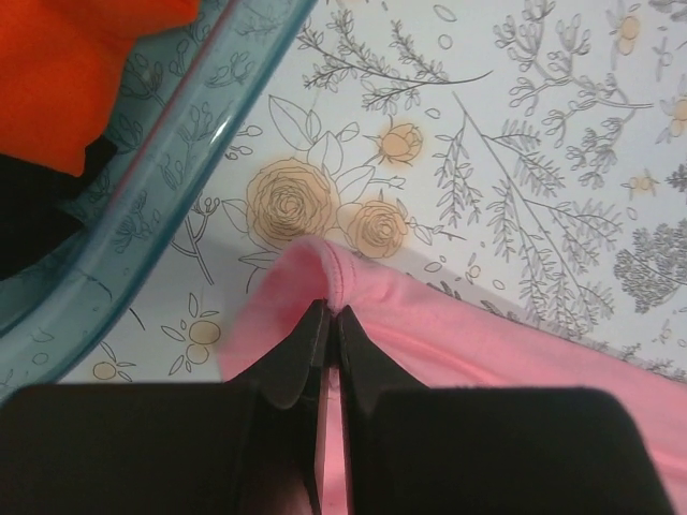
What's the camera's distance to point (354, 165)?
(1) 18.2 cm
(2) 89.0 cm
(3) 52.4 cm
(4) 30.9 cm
1
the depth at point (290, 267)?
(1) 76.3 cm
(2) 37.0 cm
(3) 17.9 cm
3
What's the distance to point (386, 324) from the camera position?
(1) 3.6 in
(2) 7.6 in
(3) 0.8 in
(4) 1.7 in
2
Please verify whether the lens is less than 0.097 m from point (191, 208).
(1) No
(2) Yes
1
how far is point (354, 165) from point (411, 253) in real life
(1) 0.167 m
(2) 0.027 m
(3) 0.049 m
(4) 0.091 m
3
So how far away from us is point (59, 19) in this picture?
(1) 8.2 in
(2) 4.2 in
2
